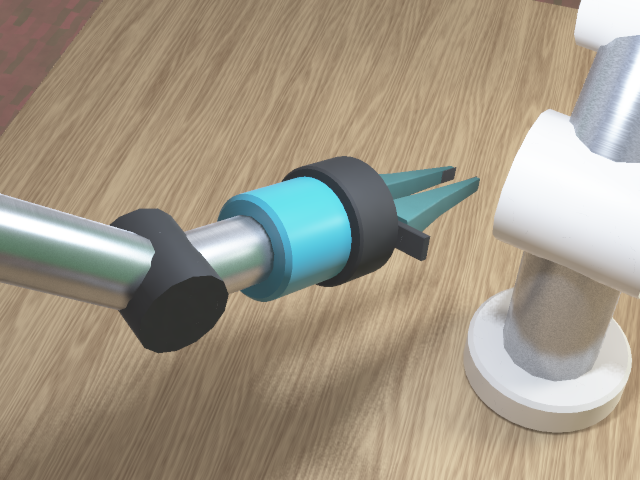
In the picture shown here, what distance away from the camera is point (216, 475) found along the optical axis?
0.891 metres

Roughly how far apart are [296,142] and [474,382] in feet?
1.148

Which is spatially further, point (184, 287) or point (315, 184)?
point (315, 184)

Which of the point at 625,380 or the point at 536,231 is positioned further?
the point at 625,380

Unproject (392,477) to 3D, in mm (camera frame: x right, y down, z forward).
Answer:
(57, 188, 898)

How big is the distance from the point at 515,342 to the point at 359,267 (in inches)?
10.61

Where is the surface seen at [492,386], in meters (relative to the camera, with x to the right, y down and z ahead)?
(0.141, 0.120, 0.929)

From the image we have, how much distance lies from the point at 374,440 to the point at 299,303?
158mm

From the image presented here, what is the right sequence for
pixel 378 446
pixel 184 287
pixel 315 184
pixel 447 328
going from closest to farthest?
pixel 184 287
pixel 315 184
pixel 378 446
pixel 447 328

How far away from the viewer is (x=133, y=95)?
1.216 metres

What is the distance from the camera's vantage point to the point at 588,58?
1.306 m

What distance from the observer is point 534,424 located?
3.046 ft

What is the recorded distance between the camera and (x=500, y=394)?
926 millimetres

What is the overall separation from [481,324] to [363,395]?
0.388 ft

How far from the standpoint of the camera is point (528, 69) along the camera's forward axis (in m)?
1.286

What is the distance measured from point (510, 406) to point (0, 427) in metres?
0.414

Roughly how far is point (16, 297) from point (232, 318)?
0.194 meters

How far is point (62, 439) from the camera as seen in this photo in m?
0.907

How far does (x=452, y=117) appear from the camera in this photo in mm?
1218

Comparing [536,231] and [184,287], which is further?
[536,231]

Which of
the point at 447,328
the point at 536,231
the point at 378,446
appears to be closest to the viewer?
the point at 536,231

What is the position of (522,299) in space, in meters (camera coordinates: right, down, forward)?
(0.161, 0.047, 0.899)

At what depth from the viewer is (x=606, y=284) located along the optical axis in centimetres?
83.2
